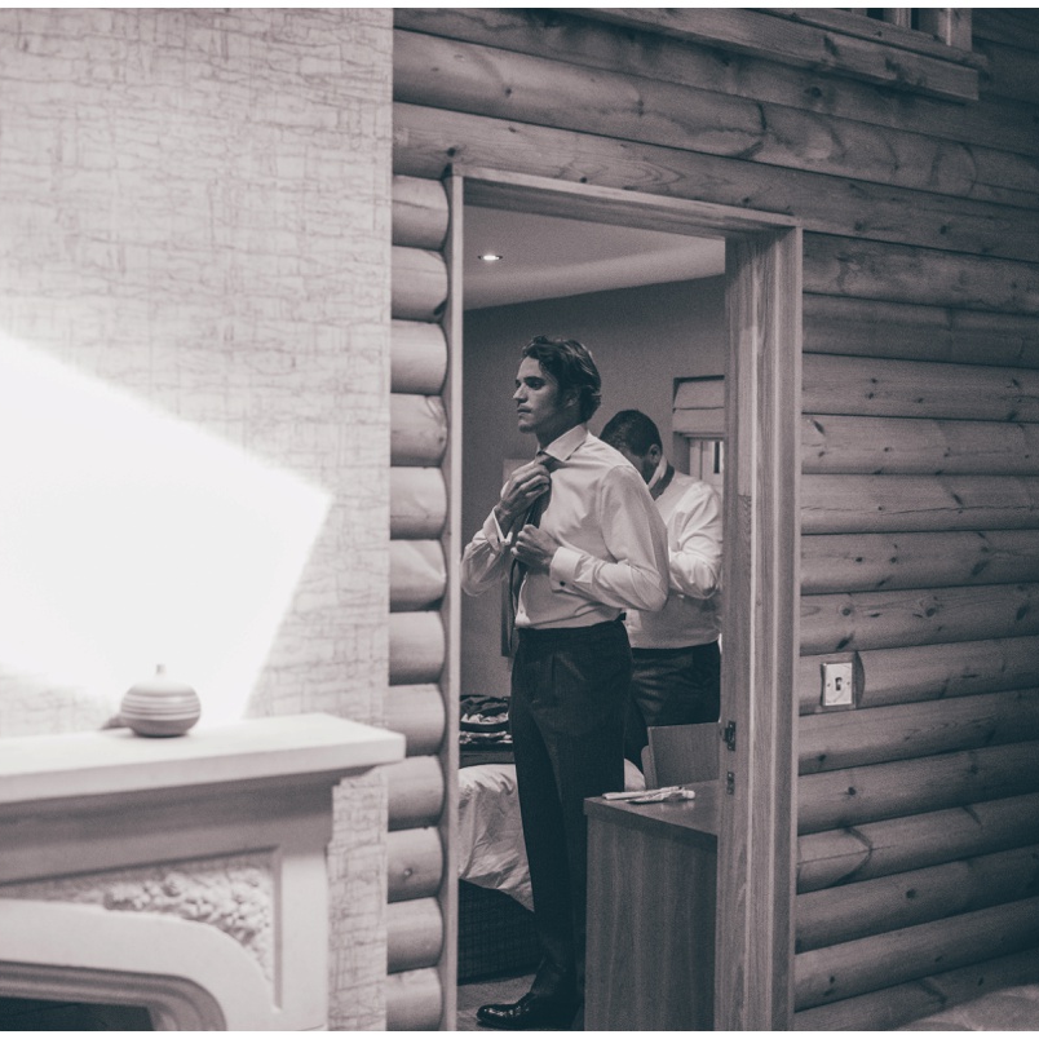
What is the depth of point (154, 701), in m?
2.02
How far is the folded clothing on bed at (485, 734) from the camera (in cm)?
464.5
